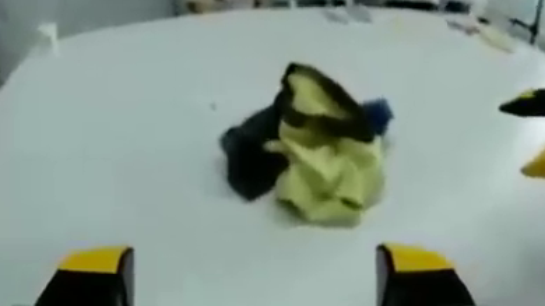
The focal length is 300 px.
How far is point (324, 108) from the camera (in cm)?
32.9
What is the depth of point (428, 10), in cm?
144.1
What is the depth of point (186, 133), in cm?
41.7
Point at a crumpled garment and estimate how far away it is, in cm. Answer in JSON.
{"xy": [319, 153], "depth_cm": 32.5}
